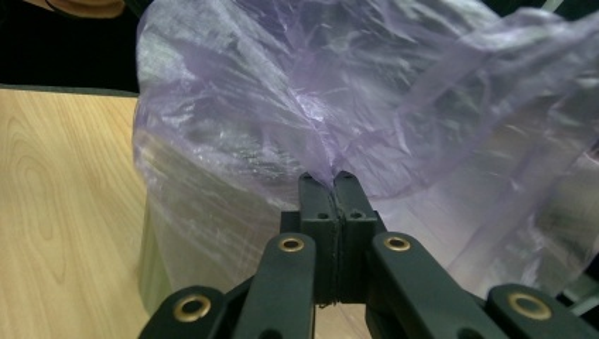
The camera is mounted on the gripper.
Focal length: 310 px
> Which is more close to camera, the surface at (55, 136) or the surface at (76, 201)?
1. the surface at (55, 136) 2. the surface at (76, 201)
2.
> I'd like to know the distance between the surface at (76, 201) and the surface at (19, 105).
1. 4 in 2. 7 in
2.
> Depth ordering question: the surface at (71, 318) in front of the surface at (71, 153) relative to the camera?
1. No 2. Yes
2.
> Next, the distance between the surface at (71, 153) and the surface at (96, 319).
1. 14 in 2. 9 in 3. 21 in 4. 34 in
2.
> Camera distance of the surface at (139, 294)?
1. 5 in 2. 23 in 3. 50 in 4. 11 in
4.
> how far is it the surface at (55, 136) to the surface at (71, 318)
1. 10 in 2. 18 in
1.
